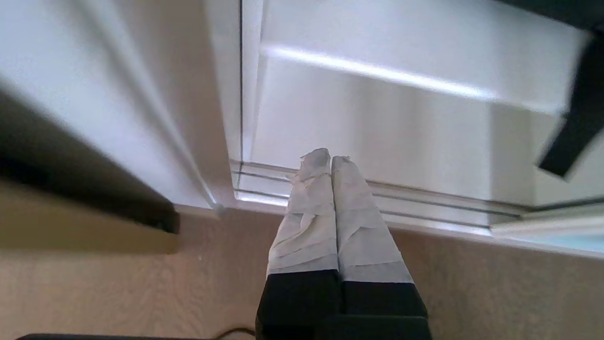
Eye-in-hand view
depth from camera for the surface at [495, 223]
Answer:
0.862 meters.
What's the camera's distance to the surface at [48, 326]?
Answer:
0.684 meters.
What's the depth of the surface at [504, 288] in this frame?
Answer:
0.903 meters.
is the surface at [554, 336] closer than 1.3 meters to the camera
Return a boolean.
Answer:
True
